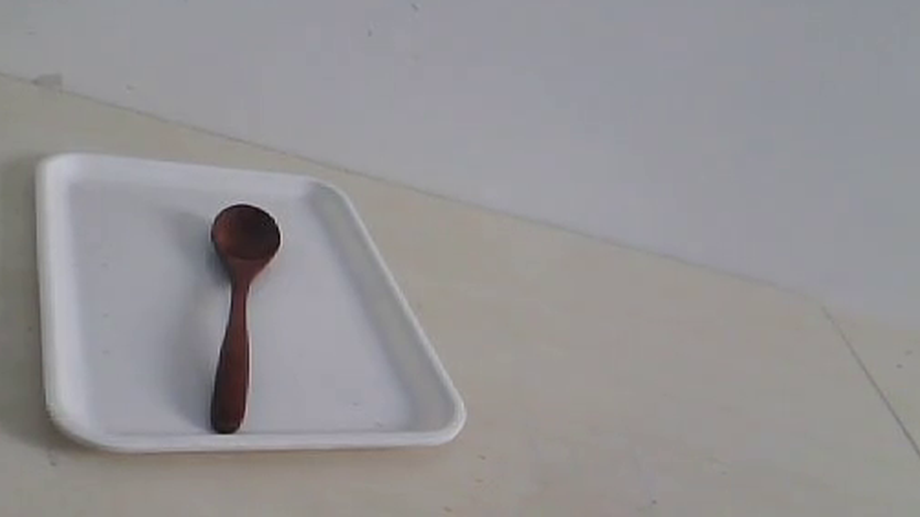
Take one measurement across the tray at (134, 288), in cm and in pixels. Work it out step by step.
True span ≈ 19.9 cm
Edge pixels: (40, 304), (401, 297)
Apparent span = √((401 - 40)² + (304 - 297)²) = 361 px
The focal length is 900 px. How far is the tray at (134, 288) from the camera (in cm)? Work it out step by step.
Distance = focal length × true span / apparent span = 900 × 19.9 / 361 = 49.6 cm
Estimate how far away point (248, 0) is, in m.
0.605
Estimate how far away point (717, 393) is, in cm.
55.4
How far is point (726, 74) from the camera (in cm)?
60.3
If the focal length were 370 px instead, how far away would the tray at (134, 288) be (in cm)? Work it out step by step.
Distance = focal length × true span / apparent span = 370 × 19.9 / 361 = 20.4 cm
